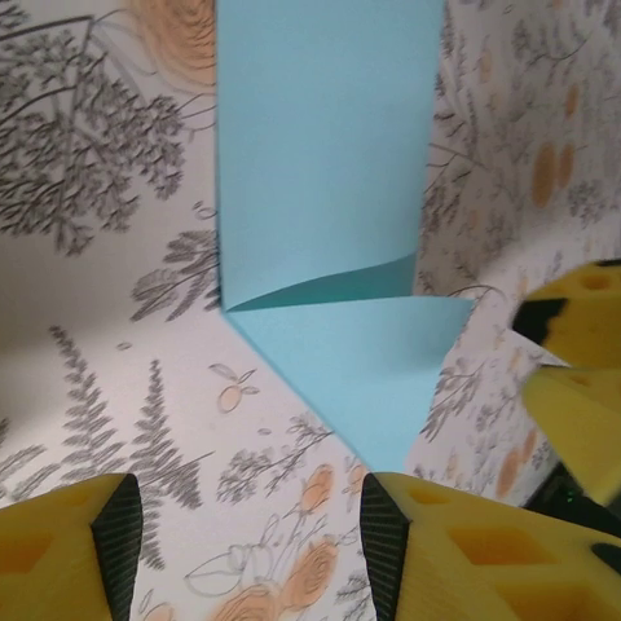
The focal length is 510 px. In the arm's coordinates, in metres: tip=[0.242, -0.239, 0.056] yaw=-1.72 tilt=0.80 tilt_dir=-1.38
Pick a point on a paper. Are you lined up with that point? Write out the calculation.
Paper: at (324, 87)
Going straight down, the gripper lands at: (126, 425)
Gap right in the image: about 0.072 m
Gap up in the image: about 0.087 m
Image right, in the arm's axes = (cos(yaw), sin(yaw)) = (cos(-1.72), sin(-1.72)) = (-0.149, -0.989)
Image up, in the arm's axes = (-sin(yaw), cos(yaw)) = (0.989, -0.149)
Move = gap right * image right + gap up * image up = 0.072 * (-0.149, -0.989) + 0.087 * (0.989, -0.149) = (0.075, -0.084) m
Target = tip + move = (0.242, -0.239) + (0.075, -0.084) = (0.317, -0.323) m
Length of the move = sqrt(0.075^2 + (-0.084)^2) = 0.113 m
Lined up (within 0.02 m)? 0.113 >= 0.02, so no
